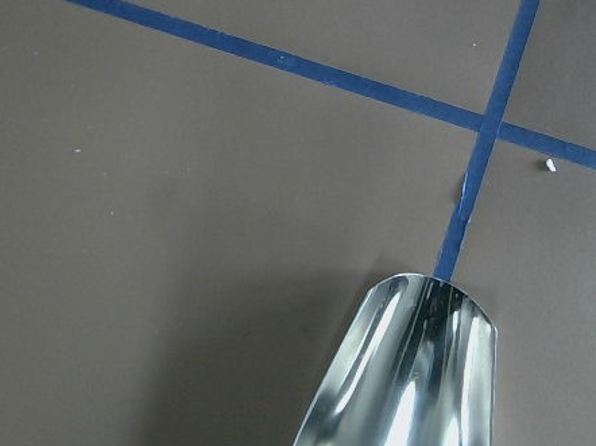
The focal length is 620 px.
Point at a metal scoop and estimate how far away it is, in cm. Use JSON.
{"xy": [401, 410], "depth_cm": 31.5}
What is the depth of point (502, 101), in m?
0.348
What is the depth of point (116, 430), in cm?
34.0
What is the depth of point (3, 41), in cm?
35.2
